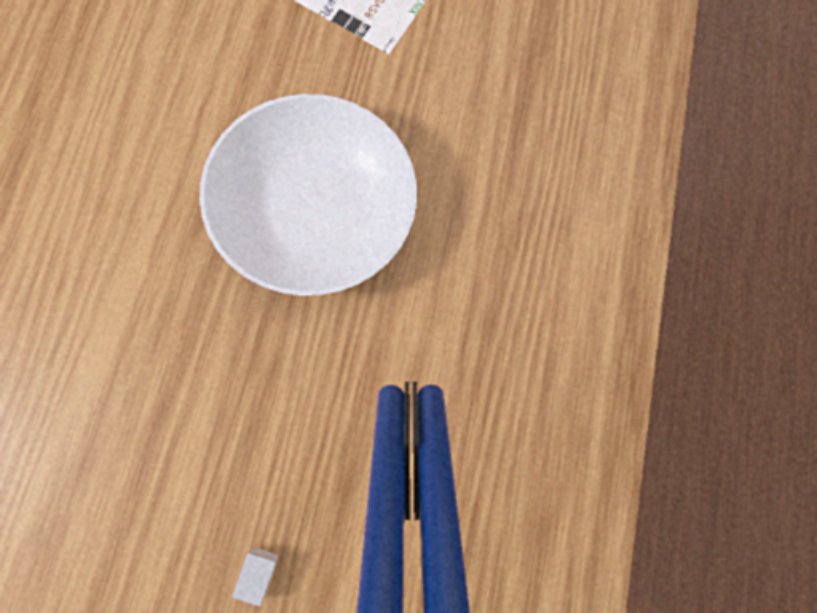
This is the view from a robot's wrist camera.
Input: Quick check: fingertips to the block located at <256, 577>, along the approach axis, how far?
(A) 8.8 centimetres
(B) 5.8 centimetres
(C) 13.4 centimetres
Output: (C) 13.4 centimetres
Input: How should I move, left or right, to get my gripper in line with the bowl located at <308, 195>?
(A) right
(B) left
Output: (B) left
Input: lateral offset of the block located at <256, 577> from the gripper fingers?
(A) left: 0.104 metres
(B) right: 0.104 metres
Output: (A) left: 0.104 metres
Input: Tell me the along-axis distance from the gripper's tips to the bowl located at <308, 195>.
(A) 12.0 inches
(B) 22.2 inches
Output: (A) 12.0 inches
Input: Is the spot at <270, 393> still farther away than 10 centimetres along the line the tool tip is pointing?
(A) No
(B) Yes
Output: (B) Yes
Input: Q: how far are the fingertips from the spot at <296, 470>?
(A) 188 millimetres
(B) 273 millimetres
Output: (B) 273 millimetres
